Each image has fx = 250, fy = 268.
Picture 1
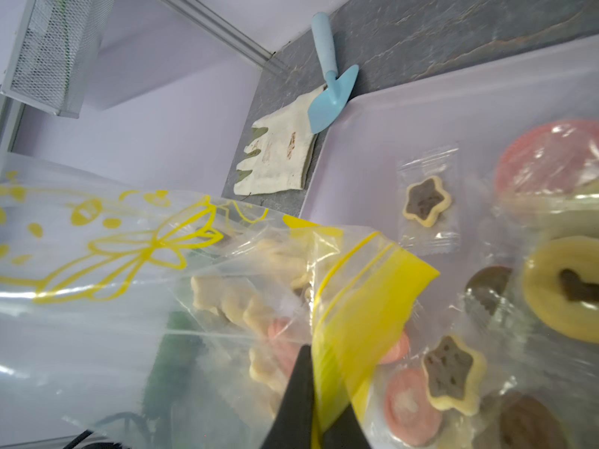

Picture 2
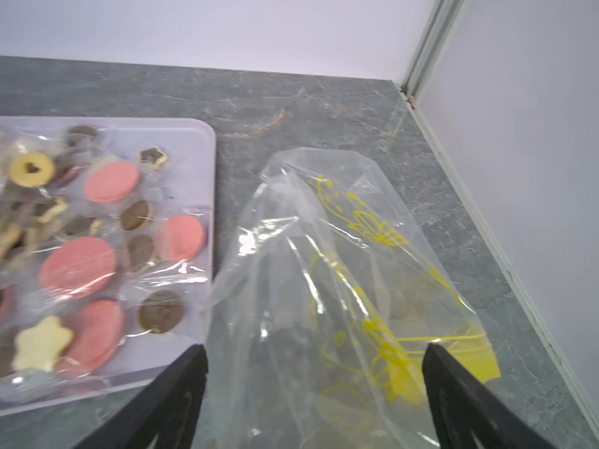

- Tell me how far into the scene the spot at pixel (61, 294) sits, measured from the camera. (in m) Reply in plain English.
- The camera is 0.191 meters from the spot at pixel (61, 294).
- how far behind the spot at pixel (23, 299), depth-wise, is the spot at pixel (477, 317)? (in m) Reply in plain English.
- 0.051 meters behind.
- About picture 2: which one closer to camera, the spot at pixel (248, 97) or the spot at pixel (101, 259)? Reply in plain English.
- That's the spot at pixel (101, 259).
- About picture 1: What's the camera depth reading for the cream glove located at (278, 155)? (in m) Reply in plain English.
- The camera is 0.371 meters from the cream glove located at (278, 155).
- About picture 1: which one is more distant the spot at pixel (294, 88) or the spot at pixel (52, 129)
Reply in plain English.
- That would be the spot at pixel (52, 129).
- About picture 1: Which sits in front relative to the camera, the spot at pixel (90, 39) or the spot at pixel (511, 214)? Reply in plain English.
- I'd say the spot at pixel (511, 214).
